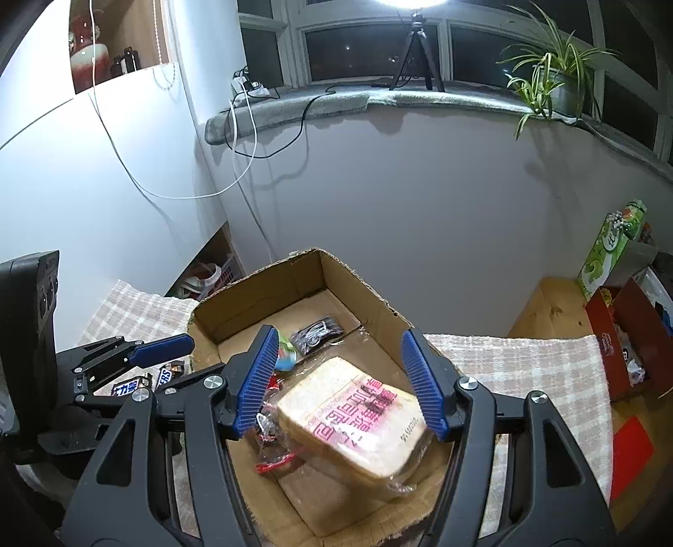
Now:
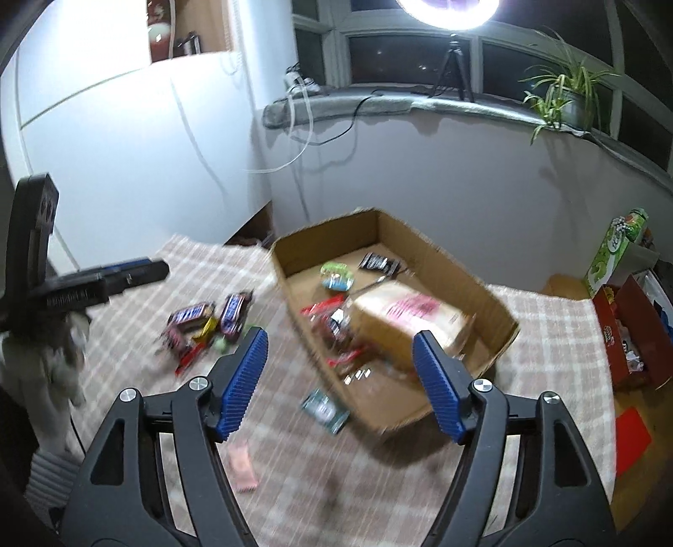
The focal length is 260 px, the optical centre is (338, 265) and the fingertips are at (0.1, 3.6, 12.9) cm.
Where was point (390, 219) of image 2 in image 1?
[336, 264]
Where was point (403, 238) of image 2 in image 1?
[352, 291]
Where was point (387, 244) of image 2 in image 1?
[335, 293]
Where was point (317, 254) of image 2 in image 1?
[252, 311]
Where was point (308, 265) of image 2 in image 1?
[243, 326]
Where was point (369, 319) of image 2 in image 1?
[296, 432]
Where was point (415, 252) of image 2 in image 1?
[368, 311]
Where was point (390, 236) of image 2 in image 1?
[337, 285]
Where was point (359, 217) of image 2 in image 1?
[296, 262]
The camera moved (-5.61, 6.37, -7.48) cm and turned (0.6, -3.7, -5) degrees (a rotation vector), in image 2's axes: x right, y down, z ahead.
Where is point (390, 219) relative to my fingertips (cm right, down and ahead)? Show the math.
Same point in image 1: (336, 264)
Lens distortion: small
With the camera's turn undone = (336, 264) rotated by (-0.6, 3.7, 5) degrees = (353, 267)
Parallax in y = 267 - 219 = 48 px
Pixels from centre = 267 - 265 = 2 px
Depth = (focal length * move down - pixels from centre * move ahead) / parallax = (260 * 6.37 - 2 * (-7.48)) / 48 = (1656.2 - (-14.96)) / 48 = 1671.16 / 48 = 34.8 cm
Right of the camera: about 7.3 cm
Down from the camera: about -6.4 cm
From the fingertips = (right, down, depth) - fingertips = (7.3, -6.4, 34.8) - (0.1, 3.6, 12.9) = (7.2, -10.0, 21.9) cm
Between the fingers? no
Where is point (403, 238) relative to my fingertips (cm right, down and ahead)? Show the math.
Same point in image 1: (352, 291)
Lens distortion: small
With the camera's turn undone = (352, 291) rotated by (-0.6, 3.7, 5) degrees = (366, 296)
Parallax in y = 296 - 238 = 58 px
Pixels from centre = 296 - 265 = 31 px
Depth = (focal length * move down - pixels from centre * move ahead) / parallax = (260 * 6.37 - 31 * (-7.48)) / 58 = (1656.2 - (-231.88)) / 58 = 1888.08 / 58 = 32.6 cm
Right of the camera: about 8.4 cm
Down from the camera: about -3.5 cm
From the fingertips = (right, down, depth) - fingertips = (8.4, -3.5, 32.6) - (0.1, 3.6, 12.9) = (8.3, -7.1, 19.7) cm
Between the fingers? no
